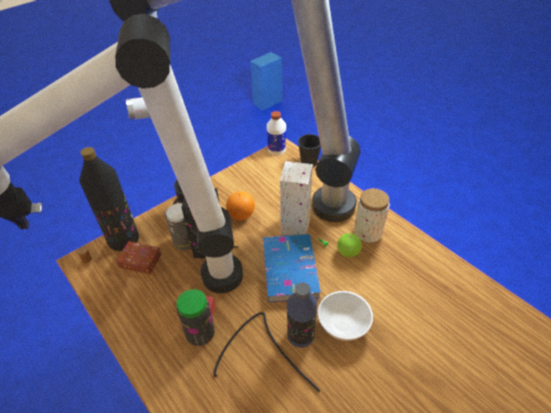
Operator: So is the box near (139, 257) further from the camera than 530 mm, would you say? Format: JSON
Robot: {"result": true}
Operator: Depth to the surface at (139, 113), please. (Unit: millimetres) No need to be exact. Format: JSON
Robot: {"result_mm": 1233}
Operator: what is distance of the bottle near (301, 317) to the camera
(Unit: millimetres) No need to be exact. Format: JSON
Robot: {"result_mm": 901}
